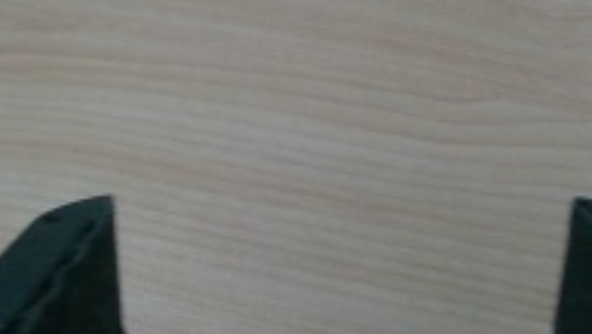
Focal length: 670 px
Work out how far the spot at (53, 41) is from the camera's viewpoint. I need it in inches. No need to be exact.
10 inches.
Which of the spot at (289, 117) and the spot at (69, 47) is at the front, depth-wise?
The spot at (289, 117).
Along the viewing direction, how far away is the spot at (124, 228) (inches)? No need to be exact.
7 inches.
